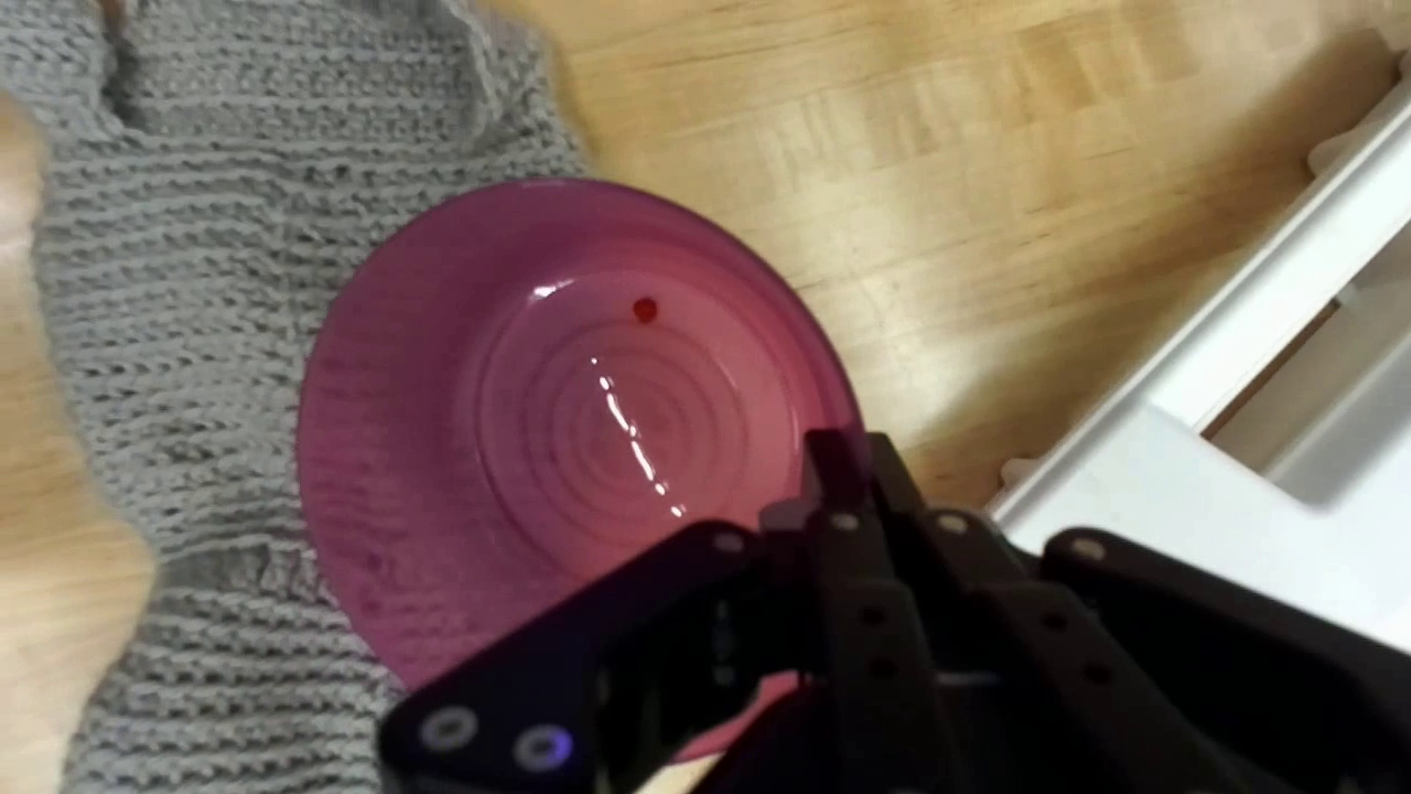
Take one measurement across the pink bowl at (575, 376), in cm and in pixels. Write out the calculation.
Real span ≈ 11.8 cm
Edge pixels: (303, 506), (778, 277)
Span in pixels = √((778 − 303)² + (506 − 277)²) = 527 px
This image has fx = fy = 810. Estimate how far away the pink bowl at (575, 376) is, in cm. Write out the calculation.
Distance from the camera = focal length × real span / span in pixels = 810 × 11.8 / 527 = 18.1 cm
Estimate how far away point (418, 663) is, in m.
0.184
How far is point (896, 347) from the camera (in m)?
0.233
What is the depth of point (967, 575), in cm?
11.3
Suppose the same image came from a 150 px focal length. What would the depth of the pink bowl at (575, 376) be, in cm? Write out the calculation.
Distance from the camera = focal length × real span / span in pixels = 150 × 11.8 / 527 = 3.4 cm
